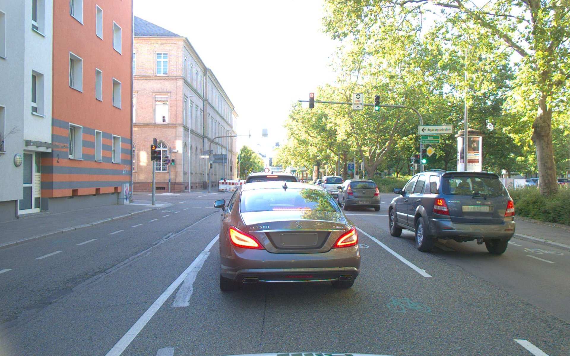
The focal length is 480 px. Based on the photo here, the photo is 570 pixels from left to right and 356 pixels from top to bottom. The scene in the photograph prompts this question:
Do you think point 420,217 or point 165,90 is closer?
point 420,217

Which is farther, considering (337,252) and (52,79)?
(52,79)

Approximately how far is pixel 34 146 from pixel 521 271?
14986 mm

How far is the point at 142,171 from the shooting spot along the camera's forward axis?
44.1 m

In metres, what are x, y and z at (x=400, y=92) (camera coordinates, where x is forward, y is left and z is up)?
(45.10, -10.45, 7.45)

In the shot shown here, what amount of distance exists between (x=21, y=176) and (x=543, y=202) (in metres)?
17.6

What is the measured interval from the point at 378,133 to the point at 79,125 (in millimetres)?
40994

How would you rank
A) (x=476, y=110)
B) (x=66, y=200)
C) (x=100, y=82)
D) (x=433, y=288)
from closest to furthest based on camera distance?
(x=433, y=288), (x=66, y=200), (x=100, y=82), (x=476, y=110)

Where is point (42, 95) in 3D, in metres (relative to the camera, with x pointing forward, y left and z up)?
(17.24, 8.91, 2.72)

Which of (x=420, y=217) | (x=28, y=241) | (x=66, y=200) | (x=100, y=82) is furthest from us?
(x=100, y=82)

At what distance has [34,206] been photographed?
56.8ft

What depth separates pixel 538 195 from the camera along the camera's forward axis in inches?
672

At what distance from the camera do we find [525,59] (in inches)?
633

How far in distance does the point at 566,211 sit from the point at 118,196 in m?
20.6

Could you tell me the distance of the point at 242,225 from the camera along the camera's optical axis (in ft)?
19.1

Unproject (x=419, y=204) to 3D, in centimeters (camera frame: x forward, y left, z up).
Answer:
(1084, -295, -63)

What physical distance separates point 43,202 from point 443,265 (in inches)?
593

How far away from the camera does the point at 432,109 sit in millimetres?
46891

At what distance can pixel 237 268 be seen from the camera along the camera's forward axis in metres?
5.67

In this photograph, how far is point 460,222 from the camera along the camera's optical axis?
371 inches

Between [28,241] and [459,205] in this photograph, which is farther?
[28,241]

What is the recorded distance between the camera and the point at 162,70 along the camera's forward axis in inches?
1744

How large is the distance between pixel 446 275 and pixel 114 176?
20.3 meters
